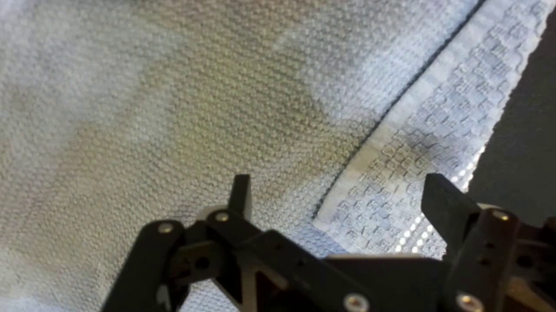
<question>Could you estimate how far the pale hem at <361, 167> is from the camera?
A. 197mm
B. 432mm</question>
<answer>A.</answer>
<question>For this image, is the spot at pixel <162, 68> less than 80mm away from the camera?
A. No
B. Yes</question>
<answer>A.</answer>
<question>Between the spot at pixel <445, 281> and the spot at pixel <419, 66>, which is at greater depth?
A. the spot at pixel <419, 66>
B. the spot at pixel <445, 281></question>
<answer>A.</answer>
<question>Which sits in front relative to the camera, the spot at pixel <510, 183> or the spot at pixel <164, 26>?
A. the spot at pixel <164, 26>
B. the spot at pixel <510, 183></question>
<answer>A.</answer>
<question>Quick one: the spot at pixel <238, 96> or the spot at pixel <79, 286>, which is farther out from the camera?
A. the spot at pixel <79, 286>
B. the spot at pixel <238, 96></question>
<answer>A.</answer>
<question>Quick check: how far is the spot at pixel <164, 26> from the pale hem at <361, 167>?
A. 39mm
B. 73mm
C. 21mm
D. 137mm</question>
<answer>D.</answer>
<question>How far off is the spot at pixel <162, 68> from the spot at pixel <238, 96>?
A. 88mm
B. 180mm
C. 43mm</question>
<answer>C.</answer>
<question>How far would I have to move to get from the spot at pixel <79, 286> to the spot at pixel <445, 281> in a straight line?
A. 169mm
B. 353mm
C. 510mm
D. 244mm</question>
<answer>D.</answer>
